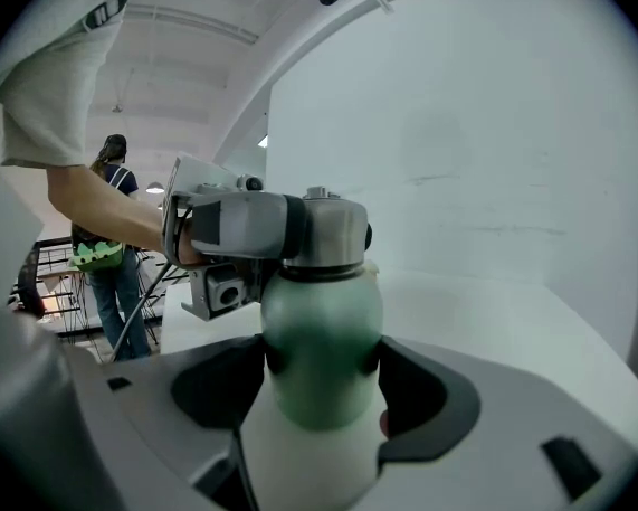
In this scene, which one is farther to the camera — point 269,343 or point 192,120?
point 192,120

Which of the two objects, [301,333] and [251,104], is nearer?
[301,333]

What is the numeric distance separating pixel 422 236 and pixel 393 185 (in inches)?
7.88

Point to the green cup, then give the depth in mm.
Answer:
[321, 337], 68 mm

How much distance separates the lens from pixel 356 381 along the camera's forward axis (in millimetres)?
75

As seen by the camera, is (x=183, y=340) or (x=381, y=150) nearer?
(x=183, y=340)

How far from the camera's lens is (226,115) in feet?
5.95

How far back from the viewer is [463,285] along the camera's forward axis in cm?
33.2

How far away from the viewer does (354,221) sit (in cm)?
7.3

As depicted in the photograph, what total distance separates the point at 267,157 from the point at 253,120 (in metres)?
0.92

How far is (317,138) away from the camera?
75.0 centimetres

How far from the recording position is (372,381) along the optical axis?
8.4cm

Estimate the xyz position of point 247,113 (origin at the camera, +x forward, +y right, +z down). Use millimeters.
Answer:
(1376, -751, -1479)

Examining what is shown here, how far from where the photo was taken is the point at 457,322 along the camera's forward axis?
19.6 cm

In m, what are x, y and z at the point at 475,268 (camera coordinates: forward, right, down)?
(0.370, 0.437, 0.039)

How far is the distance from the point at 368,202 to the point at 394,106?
0.38m

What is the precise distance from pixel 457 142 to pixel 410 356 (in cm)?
60.2

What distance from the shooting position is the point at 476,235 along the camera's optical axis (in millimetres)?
362
